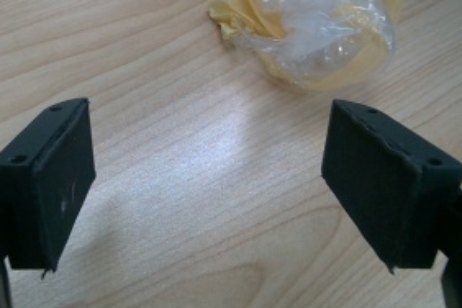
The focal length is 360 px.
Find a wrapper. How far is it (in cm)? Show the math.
Position in the image: (318, 9)
Opposite edges: (208, 11), (398, 11)
Size in the image = 398 − 208 = 190 px
Real size ≈ 8.3 cm
Depth = focal length × real size / size in the image = 360 × 8.3 / 190 = 15.7 cm
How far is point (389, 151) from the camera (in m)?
0.077
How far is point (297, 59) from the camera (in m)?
0.140
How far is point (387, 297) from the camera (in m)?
0.121
